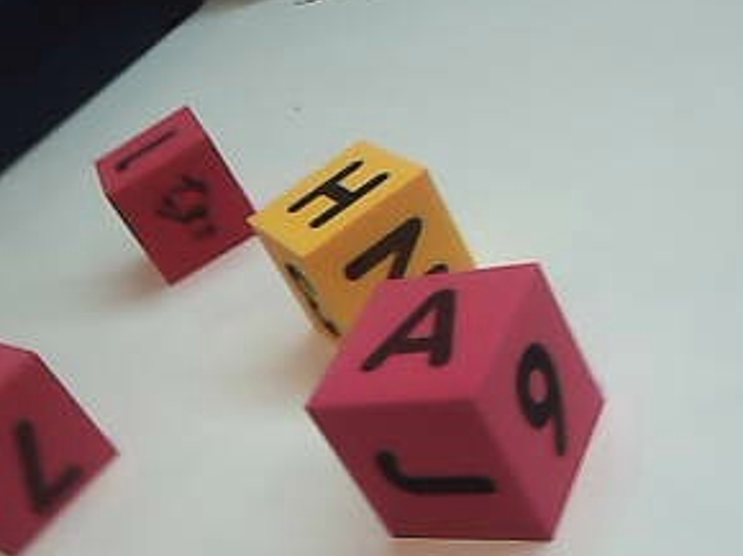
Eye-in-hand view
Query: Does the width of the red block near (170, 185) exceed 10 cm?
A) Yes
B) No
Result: B
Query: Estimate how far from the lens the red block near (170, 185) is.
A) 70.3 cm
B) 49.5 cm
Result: B
